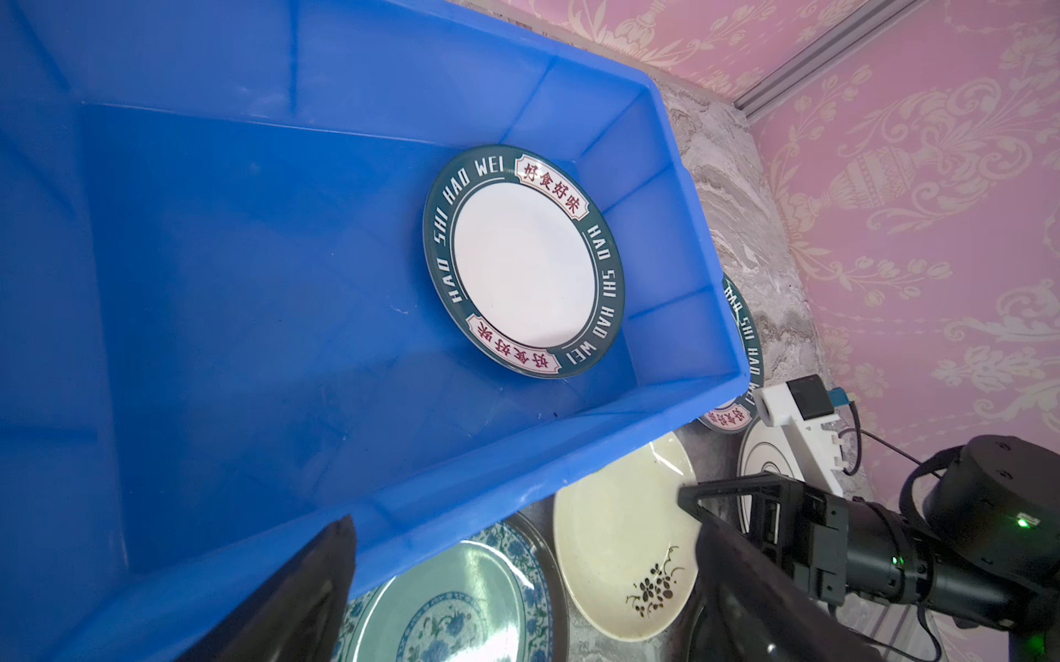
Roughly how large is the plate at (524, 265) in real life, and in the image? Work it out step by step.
Actual size ≈ 17.6 cm
Opposite edges: (458, 155), (589, 367)
Size in pixels = sqrt((589 - 458)^2 + (367 - 155)^2) = 249 px
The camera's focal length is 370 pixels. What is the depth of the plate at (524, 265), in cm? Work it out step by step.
Distance = focal length * actual size / size in pixels = 370 * 17.6 / 249 = 26.2 cm
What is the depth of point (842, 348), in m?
0.613
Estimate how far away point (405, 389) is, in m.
0.231
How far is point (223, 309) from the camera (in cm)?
19.2
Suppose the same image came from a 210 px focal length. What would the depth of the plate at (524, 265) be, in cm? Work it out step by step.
Distance = focal length * actual size / size in pixels = 210 * 17.6 / 249 = 14.8 cm
